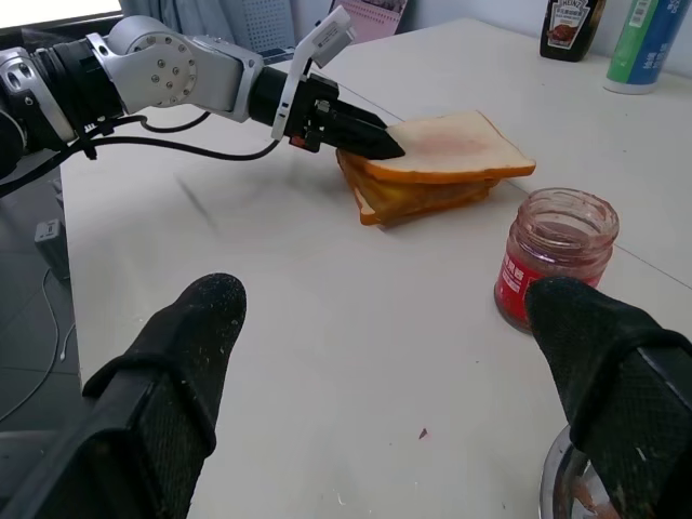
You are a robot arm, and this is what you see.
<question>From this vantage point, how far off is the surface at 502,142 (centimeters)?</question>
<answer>39.3 centimeters</answer>
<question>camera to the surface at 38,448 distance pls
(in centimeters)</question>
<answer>34.9 centimeters</answer>
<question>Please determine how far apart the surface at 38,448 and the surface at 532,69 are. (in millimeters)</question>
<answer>759 millimeters</answer>
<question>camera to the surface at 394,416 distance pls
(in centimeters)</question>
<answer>24.3 centimeters</answer>
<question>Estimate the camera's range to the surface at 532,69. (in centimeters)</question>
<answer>63.9 centimeters</answer>
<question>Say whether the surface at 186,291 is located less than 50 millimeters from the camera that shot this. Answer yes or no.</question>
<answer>No</answer>
